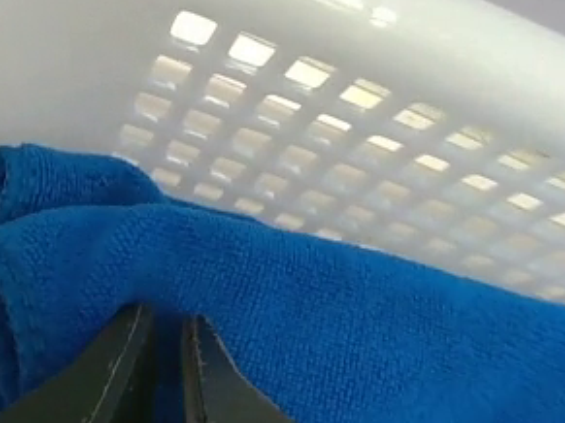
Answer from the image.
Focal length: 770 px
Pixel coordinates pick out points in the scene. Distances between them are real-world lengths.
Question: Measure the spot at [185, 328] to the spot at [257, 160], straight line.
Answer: 0.04 m

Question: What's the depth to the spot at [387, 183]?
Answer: 0.16 m

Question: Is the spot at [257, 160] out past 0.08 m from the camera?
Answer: yes

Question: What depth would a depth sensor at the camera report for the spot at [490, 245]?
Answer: 0.17 m

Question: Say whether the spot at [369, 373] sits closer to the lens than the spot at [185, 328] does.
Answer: no

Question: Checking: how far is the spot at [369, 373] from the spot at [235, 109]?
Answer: 0.06 m

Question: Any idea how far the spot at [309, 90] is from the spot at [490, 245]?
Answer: 0.06 m

